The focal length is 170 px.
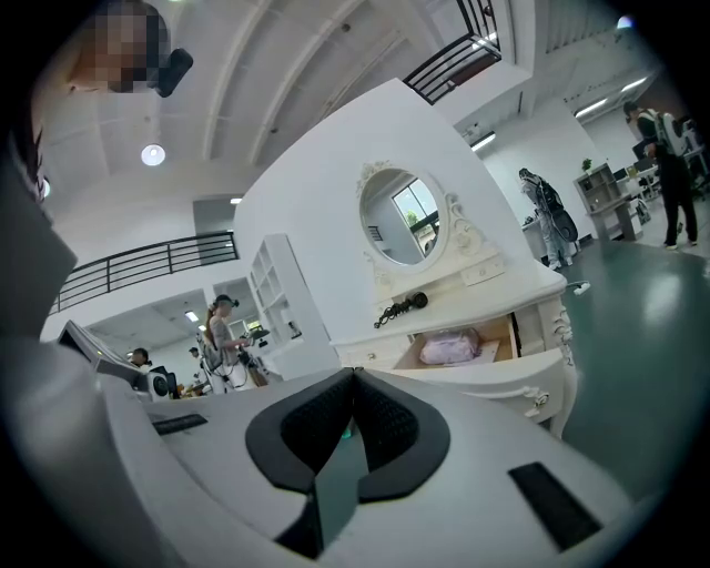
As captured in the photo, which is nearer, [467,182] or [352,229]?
[467,182]

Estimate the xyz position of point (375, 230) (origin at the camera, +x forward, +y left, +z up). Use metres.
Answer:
(1.008, -0.122, 0.324)

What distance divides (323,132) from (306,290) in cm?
143.2

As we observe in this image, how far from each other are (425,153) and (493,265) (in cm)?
62.7

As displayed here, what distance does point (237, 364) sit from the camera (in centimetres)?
145.9

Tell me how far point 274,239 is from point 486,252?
1.763 metres

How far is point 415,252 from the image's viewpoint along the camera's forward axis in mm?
882

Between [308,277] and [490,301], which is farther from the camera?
[308,277]

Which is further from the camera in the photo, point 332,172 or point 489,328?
point 332,172

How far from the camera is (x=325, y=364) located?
60.11 inches

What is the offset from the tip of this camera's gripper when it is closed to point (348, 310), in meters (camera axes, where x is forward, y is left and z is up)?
(1.236, 0.050, -0.174)

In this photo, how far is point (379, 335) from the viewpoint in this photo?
2.059 feet

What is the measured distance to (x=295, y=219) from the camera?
1.537 metres

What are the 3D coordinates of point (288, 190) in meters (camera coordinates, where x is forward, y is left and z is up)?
(1.512, 0.682, 0.938)

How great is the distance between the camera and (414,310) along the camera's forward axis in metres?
0.696

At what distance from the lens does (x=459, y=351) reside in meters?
0.395

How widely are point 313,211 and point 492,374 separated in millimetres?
1479

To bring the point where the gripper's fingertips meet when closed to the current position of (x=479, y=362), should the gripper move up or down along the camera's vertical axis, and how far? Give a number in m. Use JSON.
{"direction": "down", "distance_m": 0.153}

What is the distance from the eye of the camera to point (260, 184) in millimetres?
1949

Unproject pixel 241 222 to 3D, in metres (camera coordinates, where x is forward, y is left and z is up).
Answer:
(2.792, 2.238, 1.170)

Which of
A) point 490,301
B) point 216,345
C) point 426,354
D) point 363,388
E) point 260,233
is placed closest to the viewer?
point 363,388

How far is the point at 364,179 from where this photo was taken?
90.3 centimetres

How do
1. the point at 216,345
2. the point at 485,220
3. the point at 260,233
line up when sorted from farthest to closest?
the point at 260,233 > the point at 216,345 > the point at 485,220

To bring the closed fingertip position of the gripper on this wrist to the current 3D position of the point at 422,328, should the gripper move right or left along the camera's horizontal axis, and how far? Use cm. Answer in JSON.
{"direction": "right", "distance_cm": 21.9}

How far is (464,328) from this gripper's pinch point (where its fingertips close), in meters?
0.472

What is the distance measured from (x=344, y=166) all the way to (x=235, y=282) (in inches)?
135.22

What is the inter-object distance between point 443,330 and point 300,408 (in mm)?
501
